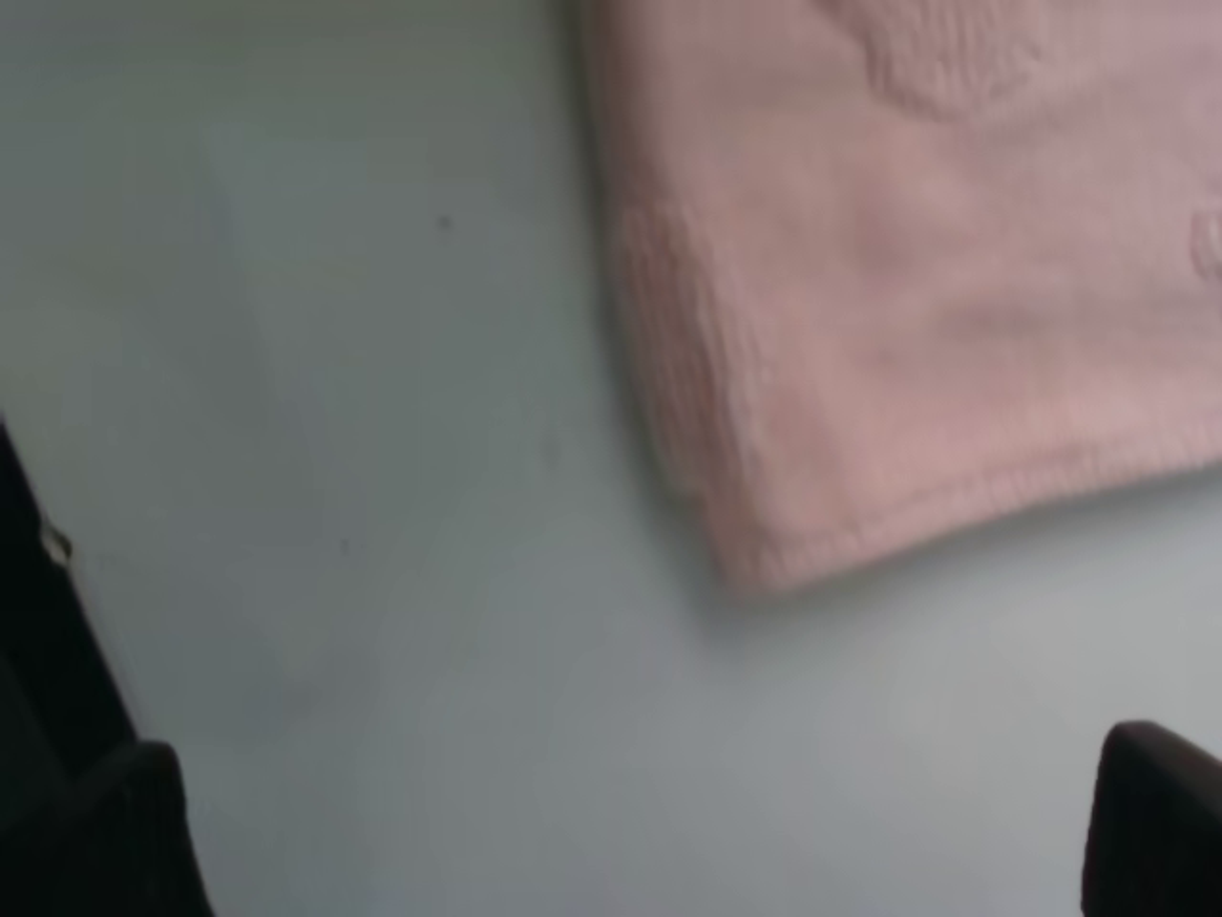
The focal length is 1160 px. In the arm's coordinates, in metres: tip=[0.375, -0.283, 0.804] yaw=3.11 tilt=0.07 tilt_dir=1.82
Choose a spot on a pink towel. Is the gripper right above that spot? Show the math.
Pink towel: at (919, 228)
Spot straight below the gripper: (615, 501)
Error right in the picture: about 0.039 m
Error up in the picture: about 0.040 m
Picture right, in the arm's axes = (cos(yaw), sin(yaw)) = (cos(3.11), sin(3.11)) = (-1.000, 0.032)
Picture up, in the arm's axes = (-sin(yaw), cos(yaw)) = (-0.032, -1.000)
Move = error right * picture right + error up * picture up = 0.039 * (-1.000, 0.032) + 0.040 * (-0.032, -1.000) = (-0.040, -0.039) m
Target = tip + move = (0.375, -0.283) + (-0.040, -0.039) = (0.335, -0.322) m
Length of the move = sqrt((-0.040)^2 + (-0.039)^2) = 0.056 m
Lined up (within 0.02 m)? 0.056 >= 0.02, so no
